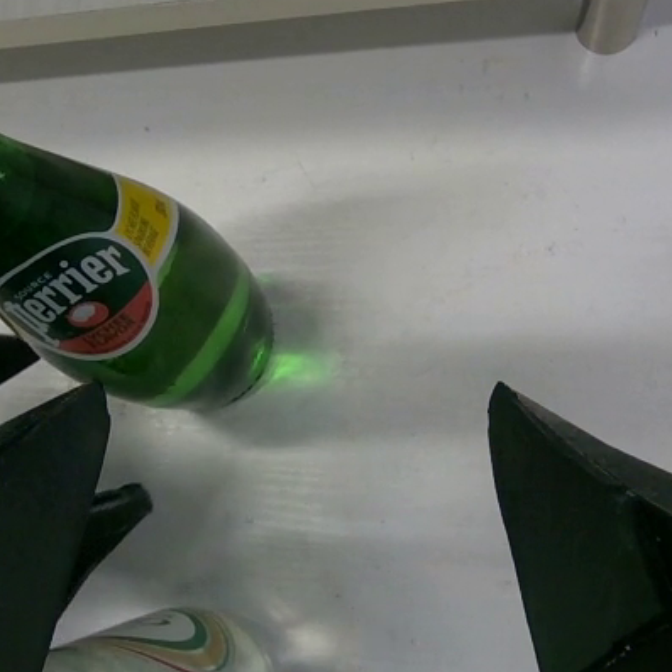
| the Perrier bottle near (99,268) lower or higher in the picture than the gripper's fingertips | Higher |
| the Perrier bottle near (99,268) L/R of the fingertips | Left |
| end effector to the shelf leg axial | 7.2 in |
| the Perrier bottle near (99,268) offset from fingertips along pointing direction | 1.4 in |
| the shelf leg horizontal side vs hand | Right |
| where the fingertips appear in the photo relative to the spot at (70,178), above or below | Below |
